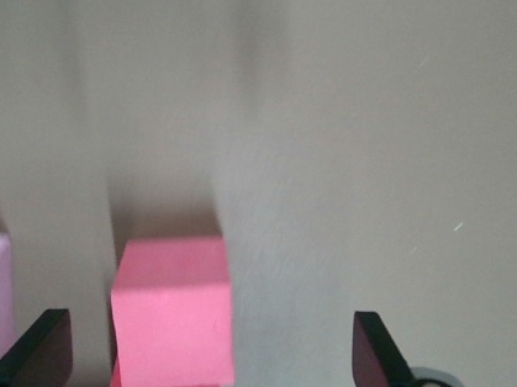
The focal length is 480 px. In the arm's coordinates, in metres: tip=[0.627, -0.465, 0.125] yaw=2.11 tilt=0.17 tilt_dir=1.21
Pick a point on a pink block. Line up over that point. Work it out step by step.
Pink block: at (170, 289)
Going straight down, the gripper lands at: (201, 213)
Gap right in the picture ≈ -0.017 m
Gap up in the picture ≈ -0.013 m
Picture right, in the arm's axes = (cos(yaw), sin(yaw)) = (cos(2.11), sin(2.11)) = (-0.513, 0.858)
Picture up, in the arm's axes = (-sin(yaw), cos(yaw)) = (-0.858, -0.513)
Move = gap right × picture right + gap up × picture up = -0.017 × (-0.513, 0.858) + (-0.013) × (-0.858, -0.513) = (0.020, -0.008) m
Target = tip + move = (0.627, -0.465) + (0.020, -0.008) = (0.647, -0.473) m
Length of the move = √(0.020² + (-0.008)²) = 0.022 m
Lined up to begin with (within 0.02 m)? 0.022 ≥ 0.02, so no
